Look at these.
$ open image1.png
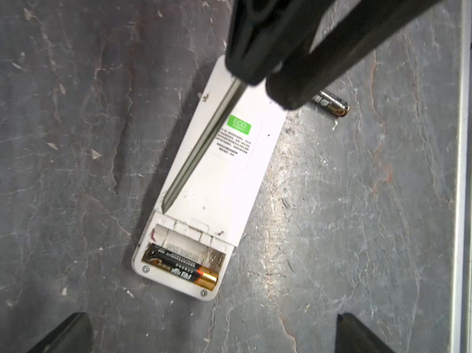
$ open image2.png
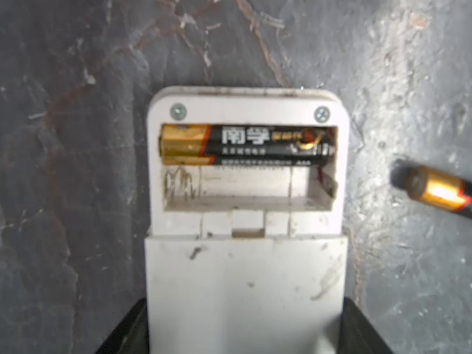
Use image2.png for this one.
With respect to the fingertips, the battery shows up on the right side of the frame.
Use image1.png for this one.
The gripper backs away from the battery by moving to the right.
